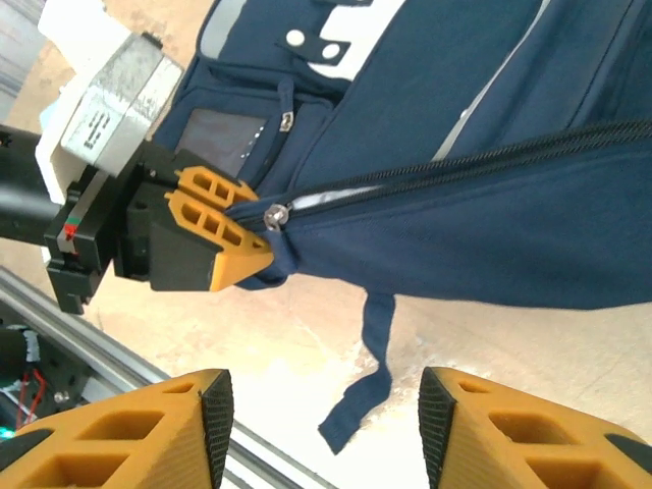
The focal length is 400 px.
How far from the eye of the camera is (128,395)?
76mm

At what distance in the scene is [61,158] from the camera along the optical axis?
14.6cm

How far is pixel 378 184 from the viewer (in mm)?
184

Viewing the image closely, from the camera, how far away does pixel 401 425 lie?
30.2 centimetres

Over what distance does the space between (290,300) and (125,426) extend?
0.28m

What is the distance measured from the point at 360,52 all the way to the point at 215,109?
0.456 ft

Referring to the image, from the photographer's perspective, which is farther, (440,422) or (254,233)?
(254,233)

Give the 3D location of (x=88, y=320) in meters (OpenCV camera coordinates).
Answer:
(-0.265, 0.085, 0.436)

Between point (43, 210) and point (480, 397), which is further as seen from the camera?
point (43, 210)

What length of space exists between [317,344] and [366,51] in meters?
0.24

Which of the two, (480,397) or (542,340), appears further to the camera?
(542,340)

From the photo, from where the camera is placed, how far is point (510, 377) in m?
0.28

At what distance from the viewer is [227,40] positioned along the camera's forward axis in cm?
36.2

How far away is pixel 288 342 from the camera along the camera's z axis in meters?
0.35

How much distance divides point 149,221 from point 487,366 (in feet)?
0.81

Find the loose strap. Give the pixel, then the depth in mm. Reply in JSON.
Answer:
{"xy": [369, 380], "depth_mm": 316}

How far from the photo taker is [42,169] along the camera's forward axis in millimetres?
146

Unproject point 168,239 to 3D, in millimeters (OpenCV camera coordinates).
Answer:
(-73, -2, 182)
